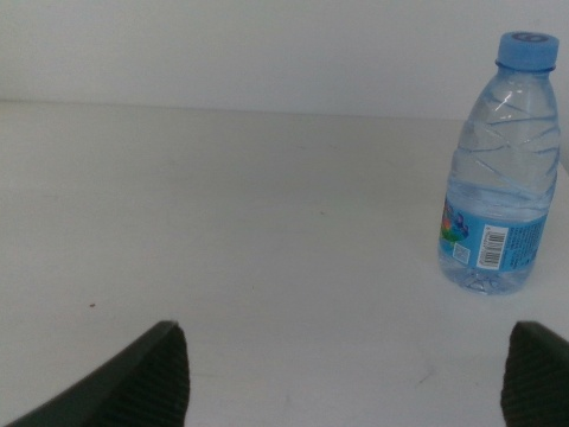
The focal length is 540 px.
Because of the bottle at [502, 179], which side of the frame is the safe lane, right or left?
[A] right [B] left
B
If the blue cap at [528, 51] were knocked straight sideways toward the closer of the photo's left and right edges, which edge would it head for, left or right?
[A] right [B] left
A
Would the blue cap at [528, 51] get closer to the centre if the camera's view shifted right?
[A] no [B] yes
B
